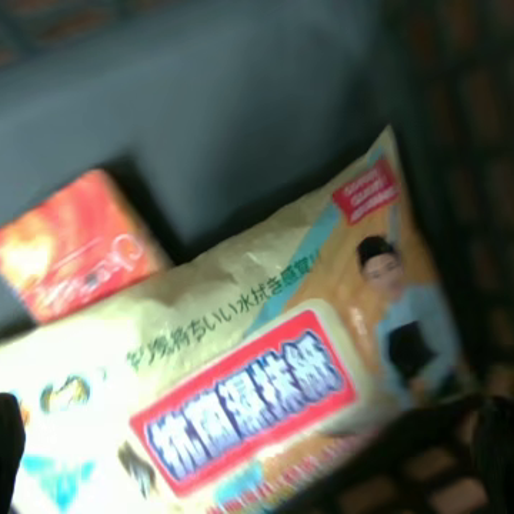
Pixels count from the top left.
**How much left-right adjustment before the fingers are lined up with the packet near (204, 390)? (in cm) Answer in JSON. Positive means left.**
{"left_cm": 1.5}

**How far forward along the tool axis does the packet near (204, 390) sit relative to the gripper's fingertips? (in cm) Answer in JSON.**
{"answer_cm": 6.7}

